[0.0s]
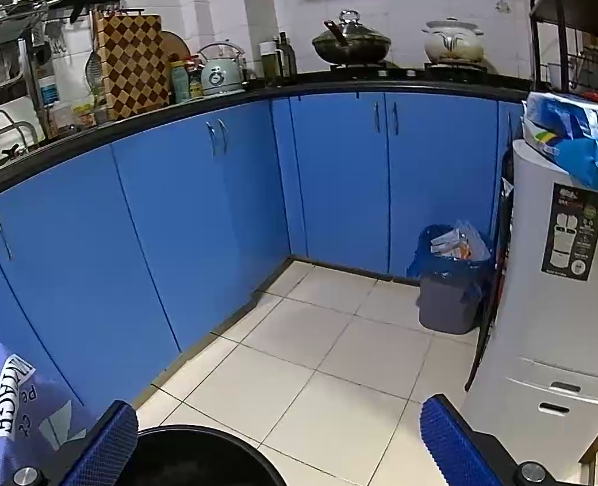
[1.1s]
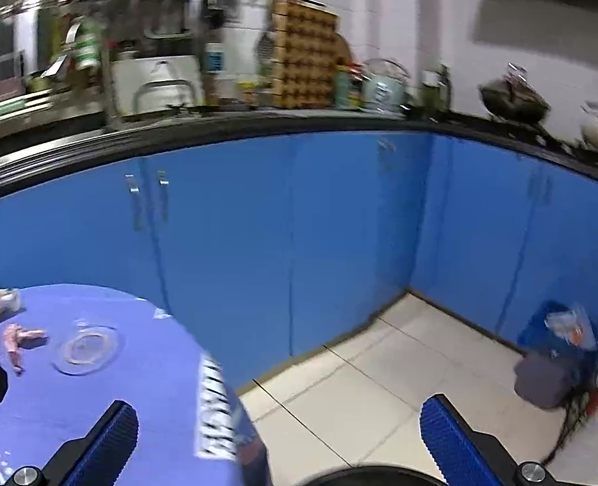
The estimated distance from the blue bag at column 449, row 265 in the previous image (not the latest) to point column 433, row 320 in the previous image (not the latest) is 23 centimetres.
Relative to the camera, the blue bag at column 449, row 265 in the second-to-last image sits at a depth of 97 centimetres.
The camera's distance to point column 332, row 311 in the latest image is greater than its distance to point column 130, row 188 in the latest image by 56 centimetres.
